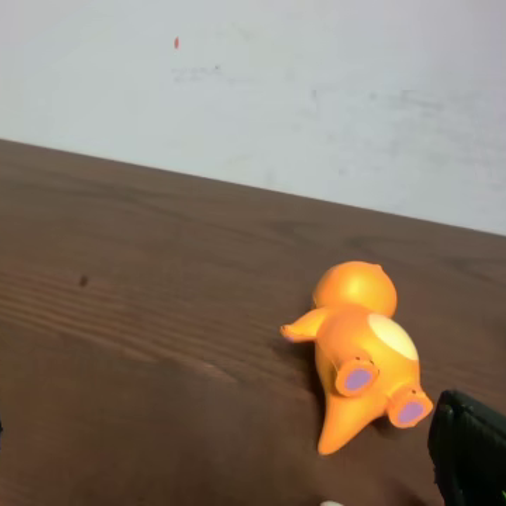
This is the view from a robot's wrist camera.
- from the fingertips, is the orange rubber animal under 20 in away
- Yes.
